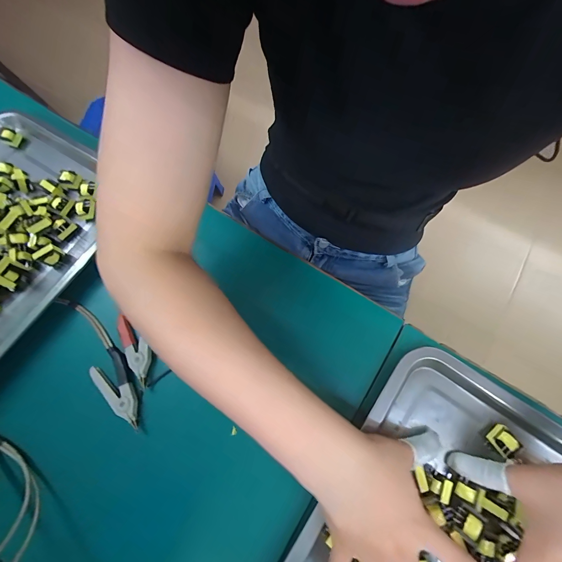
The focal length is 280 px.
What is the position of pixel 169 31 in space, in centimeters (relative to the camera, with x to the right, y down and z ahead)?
(-7.9, -17.7, 19.9)

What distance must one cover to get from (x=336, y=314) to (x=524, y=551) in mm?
246

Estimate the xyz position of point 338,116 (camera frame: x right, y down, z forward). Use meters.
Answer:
(0.070, -0.200, 0.342)

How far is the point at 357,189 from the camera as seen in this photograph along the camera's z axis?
37.5 cm

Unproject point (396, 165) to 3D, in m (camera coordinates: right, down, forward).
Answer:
(0.145, -0.145, 0.353)

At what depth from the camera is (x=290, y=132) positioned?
378mm

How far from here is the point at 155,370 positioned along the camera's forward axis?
32.0cm

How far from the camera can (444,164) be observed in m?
0.32

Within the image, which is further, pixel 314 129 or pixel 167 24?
pixel 314 129

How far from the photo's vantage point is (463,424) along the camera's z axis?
0.29m

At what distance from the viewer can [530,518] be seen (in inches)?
8.80

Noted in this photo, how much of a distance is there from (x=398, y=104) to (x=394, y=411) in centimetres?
34.5

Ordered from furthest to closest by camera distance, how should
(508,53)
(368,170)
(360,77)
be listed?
(368,170) → (360,77) → (508,53)

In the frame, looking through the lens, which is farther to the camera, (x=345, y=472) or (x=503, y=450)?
(x=503, y=450)

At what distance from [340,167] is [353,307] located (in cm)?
18.3

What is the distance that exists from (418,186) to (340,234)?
11.4 centimetres

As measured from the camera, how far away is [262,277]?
35.6cm

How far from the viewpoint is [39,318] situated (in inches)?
12.69

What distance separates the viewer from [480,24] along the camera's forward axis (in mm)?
268

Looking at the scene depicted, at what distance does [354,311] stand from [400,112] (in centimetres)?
24.3

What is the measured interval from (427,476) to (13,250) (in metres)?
0.52

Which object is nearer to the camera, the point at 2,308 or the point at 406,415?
the point at 406,415

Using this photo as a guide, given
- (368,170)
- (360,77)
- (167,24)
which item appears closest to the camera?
(167,24)
